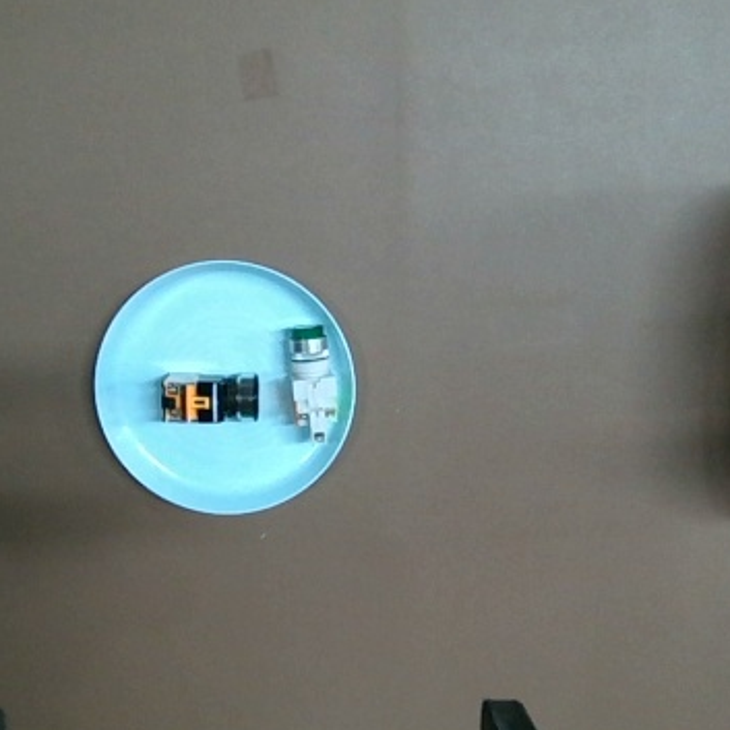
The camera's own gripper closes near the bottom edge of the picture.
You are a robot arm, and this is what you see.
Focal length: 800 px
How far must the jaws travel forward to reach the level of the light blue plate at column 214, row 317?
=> 42.0 centimeters
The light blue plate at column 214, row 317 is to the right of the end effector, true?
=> no
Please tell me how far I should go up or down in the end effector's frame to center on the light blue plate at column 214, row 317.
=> up by 9.8 centimeters
